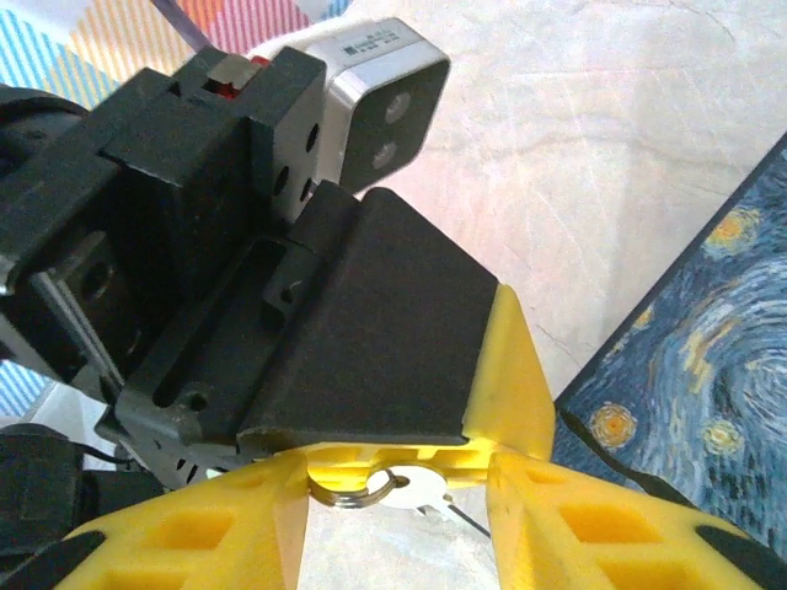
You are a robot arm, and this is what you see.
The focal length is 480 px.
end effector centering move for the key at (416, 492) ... Right 0.5 cm, down 1.0 cm
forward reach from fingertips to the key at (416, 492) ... 0.6 cm
